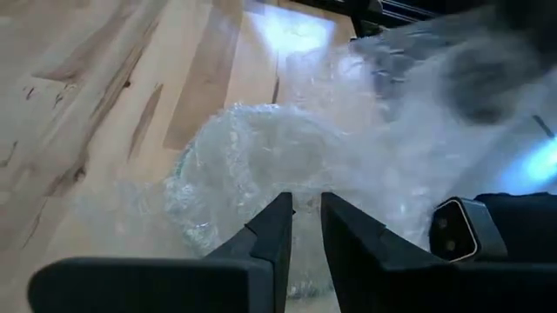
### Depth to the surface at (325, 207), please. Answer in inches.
3.9 in

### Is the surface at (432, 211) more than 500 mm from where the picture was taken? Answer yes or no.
no

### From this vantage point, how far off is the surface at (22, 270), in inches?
6.2 in

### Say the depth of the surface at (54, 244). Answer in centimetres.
16.9 cm

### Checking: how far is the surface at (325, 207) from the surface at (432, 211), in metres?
0.181 m

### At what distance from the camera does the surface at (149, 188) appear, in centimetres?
20.5 cm

